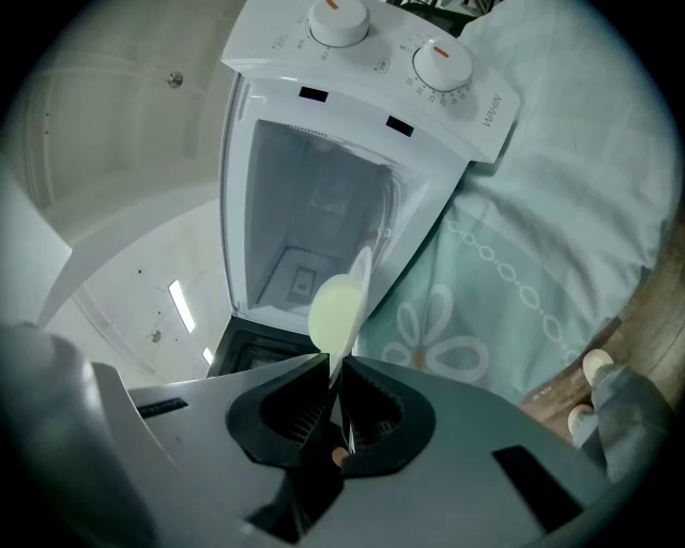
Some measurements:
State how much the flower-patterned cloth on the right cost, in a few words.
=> can't tell from the photo
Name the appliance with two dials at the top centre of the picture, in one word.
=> Microwave
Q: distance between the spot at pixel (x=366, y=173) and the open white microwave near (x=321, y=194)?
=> Roughly 4.8 inches.
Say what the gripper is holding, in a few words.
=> a small pale yellow-and-white dish
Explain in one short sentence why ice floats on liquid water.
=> Ice floats because it is less dense than liquid water.
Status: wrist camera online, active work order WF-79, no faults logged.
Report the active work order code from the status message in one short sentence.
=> The active work order is WF-79.
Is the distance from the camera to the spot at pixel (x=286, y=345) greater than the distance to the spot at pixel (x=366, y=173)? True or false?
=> False.
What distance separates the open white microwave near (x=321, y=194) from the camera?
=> Roughly 15.3 inches.
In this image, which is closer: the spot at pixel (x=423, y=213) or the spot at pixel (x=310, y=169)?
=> The spot at pixel (x=423, y=213).
